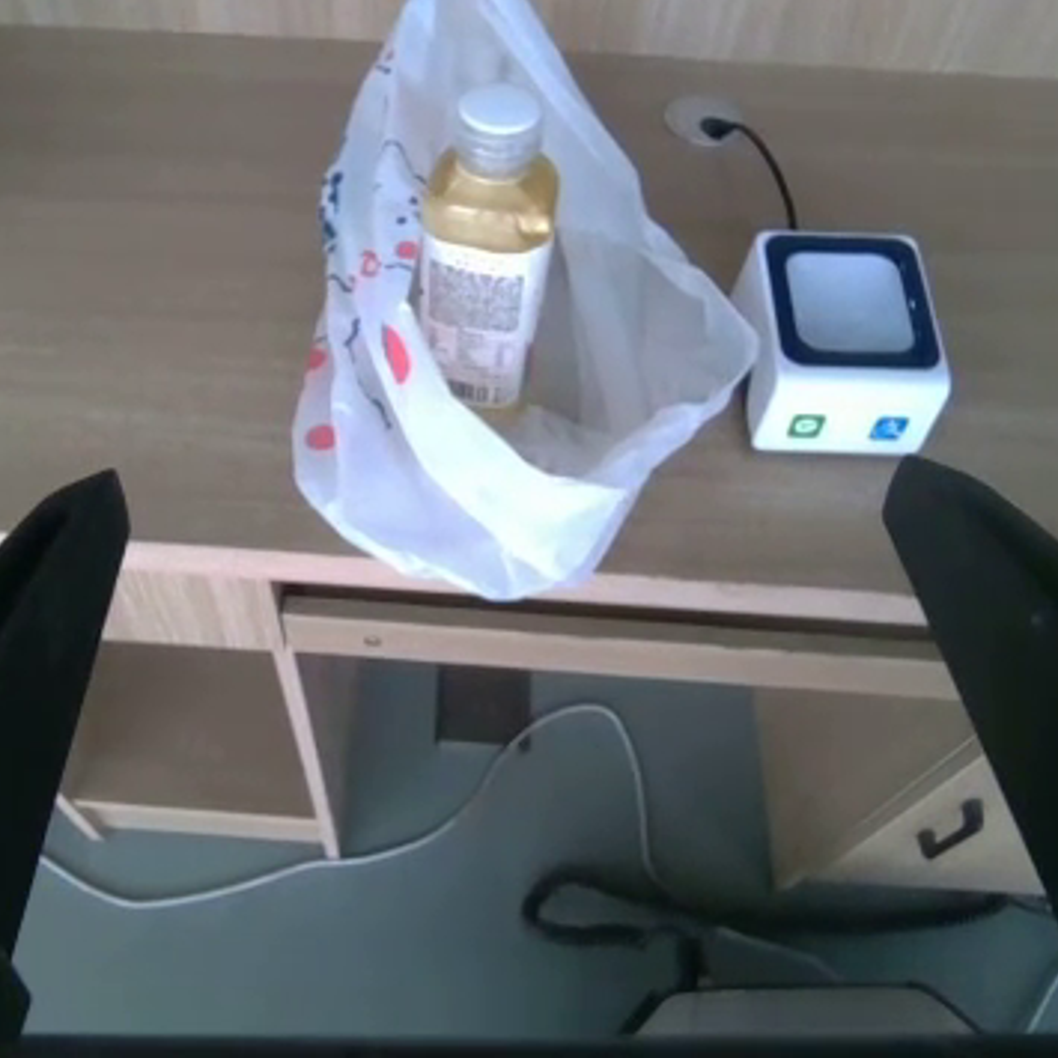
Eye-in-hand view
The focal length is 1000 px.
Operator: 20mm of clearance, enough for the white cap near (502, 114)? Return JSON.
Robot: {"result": false}
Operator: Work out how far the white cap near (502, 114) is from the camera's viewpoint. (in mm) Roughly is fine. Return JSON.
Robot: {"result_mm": 401}
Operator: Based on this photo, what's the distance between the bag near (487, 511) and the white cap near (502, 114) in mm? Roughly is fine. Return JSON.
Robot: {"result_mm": 162}
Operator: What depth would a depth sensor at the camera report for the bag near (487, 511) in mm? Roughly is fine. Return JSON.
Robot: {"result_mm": 424}
